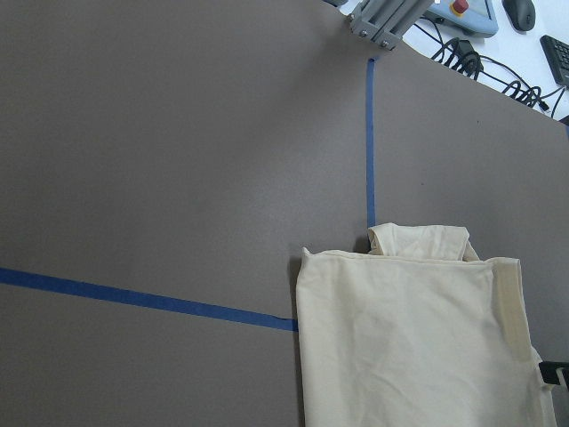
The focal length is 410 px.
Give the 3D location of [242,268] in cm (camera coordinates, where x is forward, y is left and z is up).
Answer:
(34.7, 3.6, -4.4)

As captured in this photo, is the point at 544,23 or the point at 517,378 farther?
the point at 544,23

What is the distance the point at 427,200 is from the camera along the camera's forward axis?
474 millimetres

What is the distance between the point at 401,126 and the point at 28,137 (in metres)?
0.39

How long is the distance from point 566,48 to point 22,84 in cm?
117.7

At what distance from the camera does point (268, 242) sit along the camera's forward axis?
14.43 inches

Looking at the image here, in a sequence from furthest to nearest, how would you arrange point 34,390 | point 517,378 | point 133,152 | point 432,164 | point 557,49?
point 557,49 → point 432,164 → point 517,378 → point 133,152 → point 34,390

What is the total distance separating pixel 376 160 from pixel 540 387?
299 mm

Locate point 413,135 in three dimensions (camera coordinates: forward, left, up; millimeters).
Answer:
(502, -156, 98)

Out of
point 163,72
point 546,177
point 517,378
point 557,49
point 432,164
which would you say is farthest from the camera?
point 557,49

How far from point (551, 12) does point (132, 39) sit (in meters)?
1.17

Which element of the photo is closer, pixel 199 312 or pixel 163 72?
pixel 199 312

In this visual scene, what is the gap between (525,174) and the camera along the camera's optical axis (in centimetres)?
57.6

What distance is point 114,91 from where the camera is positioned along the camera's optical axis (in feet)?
1.16

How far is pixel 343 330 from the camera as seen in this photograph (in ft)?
1.17

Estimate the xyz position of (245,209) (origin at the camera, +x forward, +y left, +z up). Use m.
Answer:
(0.368, 0.035, 0.006)

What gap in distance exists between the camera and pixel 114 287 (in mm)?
299

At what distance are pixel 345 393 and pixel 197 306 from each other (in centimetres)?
13.9

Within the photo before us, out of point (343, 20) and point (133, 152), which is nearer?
point (133, 152)

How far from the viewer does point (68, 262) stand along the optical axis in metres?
0.29

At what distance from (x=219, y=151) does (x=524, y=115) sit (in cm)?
50.4

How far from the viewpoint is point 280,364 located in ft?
1.09

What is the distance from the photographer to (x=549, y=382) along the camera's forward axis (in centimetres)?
42.8
